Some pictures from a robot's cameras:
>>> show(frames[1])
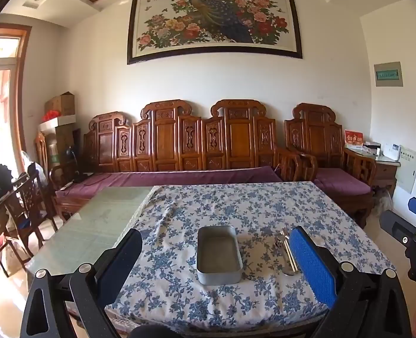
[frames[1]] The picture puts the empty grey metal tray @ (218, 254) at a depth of 53 centimeters.
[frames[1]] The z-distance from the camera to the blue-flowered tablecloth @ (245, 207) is 80 centimeters.
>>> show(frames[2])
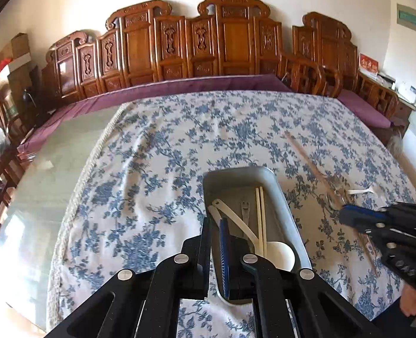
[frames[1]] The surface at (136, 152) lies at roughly 175 centimeters from the camera.
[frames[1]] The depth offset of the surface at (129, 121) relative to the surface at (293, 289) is 141 centimeters.
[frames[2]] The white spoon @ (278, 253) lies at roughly 23 centimeters from the camera.
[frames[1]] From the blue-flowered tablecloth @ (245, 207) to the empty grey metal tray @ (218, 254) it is 32 centimeters.
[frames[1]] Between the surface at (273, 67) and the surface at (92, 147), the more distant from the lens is the surface at (92, 147).
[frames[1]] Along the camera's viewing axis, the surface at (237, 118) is 165 centimeters out.
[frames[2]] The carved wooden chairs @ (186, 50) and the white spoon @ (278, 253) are 132 centimeters apart.
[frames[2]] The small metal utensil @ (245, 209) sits 30 centimeters from the camera.
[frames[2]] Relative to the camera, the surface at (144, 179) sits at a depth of 37 centimeters.
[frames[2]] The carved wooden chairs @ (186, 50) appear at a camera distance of 110 centimeters.
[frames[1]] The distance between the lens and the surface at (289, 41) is 140 centimeters.
